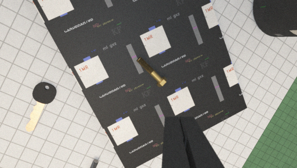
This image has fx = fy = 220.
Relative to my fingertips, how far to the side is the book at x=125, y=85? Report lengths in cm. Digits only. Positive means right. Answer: -3.6
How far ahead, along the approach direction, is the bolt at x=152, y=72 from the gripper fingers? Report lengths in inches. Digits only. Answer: 3.5
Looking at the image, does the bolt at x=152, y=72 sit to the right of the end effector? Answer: no
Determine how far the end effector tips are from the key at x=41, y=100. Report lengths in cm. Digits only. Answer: 14.7
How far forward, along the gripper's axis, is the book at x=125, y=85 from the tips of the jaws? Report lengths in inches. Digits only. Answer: 3.5
